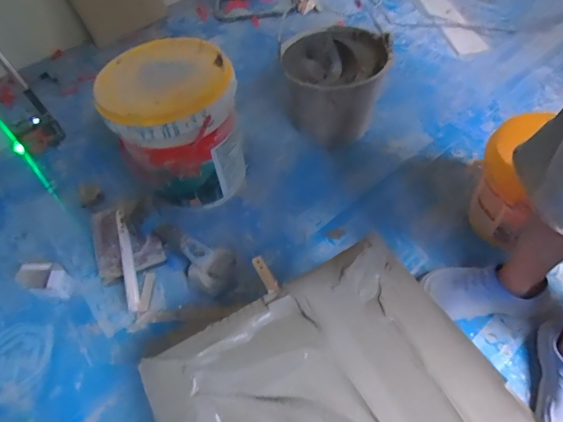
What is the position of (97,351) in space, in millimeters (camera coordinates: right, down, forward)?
(-400, 308, 834)

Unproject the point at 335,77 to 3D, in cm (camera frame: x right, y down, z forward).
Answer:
(16.1, -39.3, 111.5)

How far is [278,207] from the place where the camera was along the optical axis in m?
1.035

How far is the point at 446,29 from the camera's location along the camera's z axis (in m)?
1.471

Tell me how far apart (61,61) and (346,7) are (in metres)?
1.174

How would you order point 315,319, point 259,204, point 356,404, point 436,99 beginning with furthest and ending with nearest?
point 436,99
point 259,204
point 315,319
point 356,404

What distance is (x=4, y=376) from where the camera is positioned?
0.810 m

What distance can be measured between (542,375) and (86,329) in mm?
937

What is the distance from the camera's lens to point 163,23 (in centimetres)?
162.5

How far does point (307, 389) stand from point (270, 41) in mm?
1402

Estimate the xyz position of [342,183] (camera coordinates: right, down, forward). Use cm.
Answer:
(17.0, -7.8, 105.9)

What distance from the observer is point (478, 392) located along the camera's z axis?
0.398 meters

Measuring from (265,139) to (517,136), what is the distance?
2.259 feet

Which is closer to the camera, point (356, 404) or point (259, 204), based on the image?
point (356, 404)

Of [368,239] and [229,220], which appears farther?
[229,220]

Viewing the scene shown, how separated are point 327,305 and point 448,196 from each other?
667mm

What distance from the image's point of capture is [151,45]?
888 millimetres

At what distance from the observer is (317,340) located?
1.435 ft

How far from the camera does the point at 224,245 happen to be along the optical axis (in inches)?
37.00

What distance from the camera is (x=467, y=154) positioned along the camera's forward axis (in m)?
1.076

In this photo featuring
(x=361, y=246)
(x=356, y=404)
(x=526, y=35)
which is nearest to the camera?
(x=356, y=404)

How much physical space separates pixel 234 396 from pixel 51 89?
138.0cm

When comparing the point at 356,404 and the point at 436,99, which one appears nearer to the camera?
the point at 356,404
